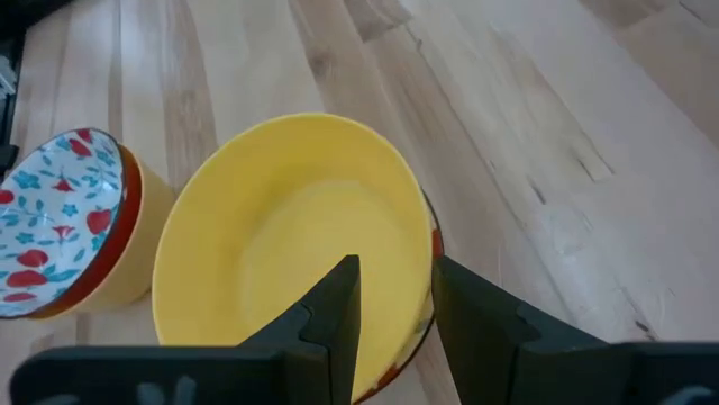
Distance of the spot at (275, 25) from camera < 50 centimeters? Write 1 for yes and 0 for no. 1
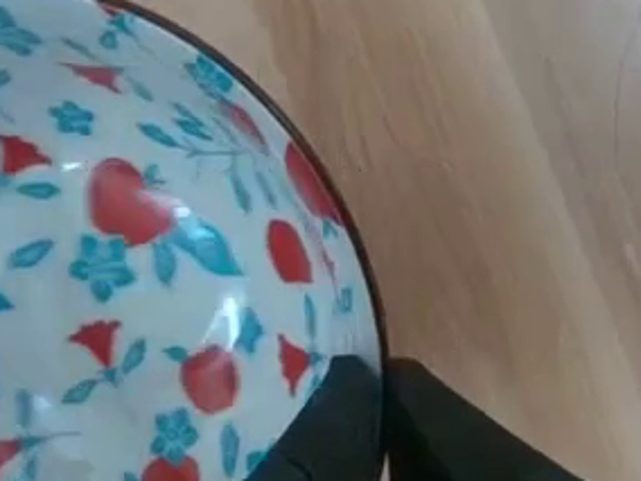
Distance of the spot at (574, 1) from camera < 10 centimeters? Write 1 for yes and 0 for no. 0
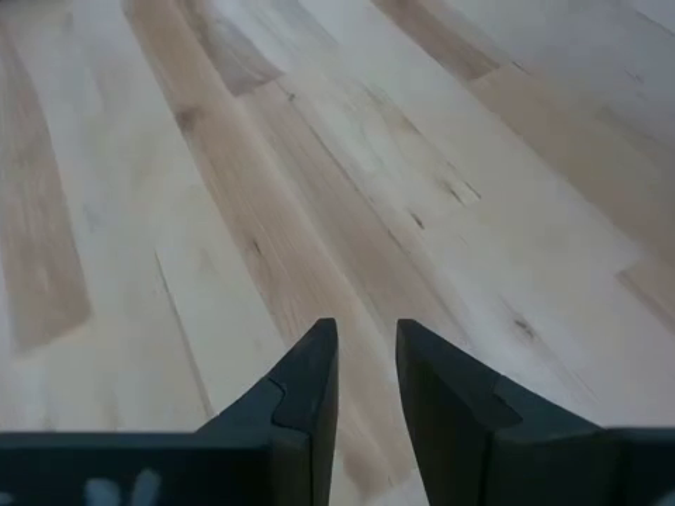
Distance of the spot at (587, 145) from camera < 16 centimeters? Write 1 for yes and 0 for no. 0
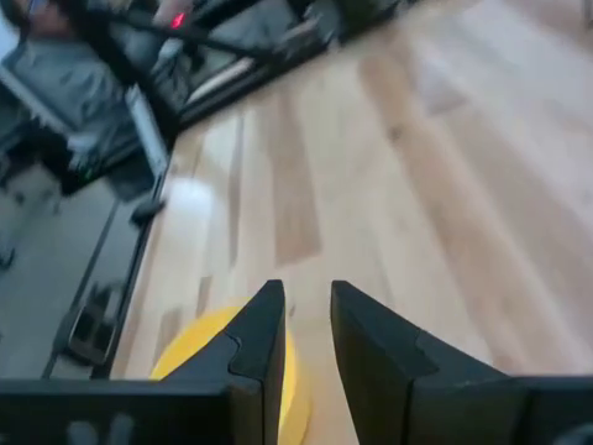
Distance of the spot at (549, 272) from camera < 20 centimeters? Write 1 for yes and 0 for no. 0
